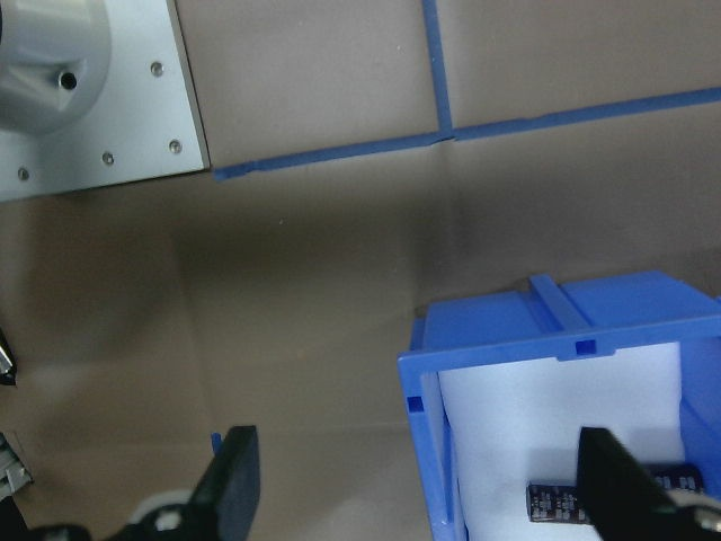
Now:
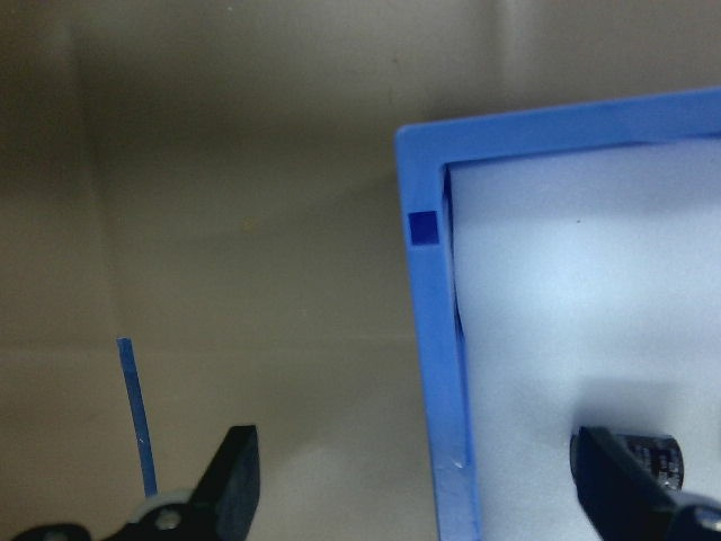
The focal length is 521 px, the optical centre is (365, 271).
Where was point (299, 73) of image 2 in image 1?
[329, 258]
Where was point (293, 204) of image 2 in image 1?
[330, 339]
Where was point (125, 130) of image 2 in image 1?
[213, 296]
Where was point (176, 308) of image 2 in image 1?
[251, 410]
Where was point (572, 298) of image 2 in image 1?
[518, 396]
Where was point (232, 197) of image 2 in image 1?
[288, 336]
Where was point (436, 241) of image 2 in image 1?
[423, 411]
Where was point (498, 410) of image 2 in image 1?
[477, 471]
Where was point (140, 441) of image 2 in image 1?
hidden
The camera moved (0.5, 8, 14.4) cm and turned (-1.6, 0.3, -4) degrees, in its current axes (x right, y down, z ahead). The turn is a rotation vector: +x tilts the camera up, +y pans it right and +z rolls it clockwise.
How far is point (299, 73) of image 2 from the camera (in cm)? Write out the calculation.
In image 1: (329, 258)
Lens distortion: small
Corrected for the turn = (329, 258) rotated by (1.6, -0.3, 4) degrees = (328, 241)
Shift in y = 241 - 73 = 168 px
Pixels from centre = 241 - 271 = -30 px
Depth = (focal length · move down - pixels from centre · move ahead) / shift = (521 · 8 - (-30) · 14.4) / 168 = (4168 - (-432)) / 168 = 4600 / 168 = 27.4 cm
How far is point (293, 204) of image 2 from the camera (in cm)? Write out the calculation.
In image 1: (330, 339)
Lens distortion: small
Corrected for the turn = (330, 339) rotated by (1.6, -0.3, 4) degrees = (323, 322)
Shift in y = 322 - 204 = 118 px
Pixels from centre = 322 - 271 = 51 px
Depth = (focal length · move down - pixels from centre · move ahead) / shift = (521 · 8 - 51 · 14.4) / 118 = (4168 - 734.4) / 118 = 3433.6 / 118 = 29.1 cm
